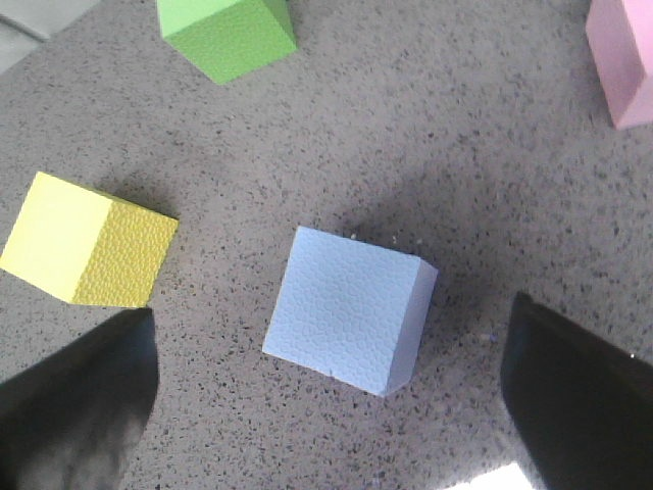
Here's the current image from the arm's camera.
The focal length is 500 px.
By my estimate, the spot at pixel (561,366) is 82 mm from the camera.
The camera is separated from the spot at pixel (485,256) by 259 mm.
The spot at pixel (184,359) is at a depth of 306 mm.
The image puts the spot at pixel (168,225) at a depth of 318 mm.
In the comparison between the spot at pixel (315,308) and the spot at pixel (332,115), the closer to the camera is the spot at pixel (315,308).
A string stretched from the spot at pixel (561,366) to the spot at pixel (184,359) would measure 263 mm.
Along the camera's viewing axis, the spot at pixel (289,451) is 273 mm out.
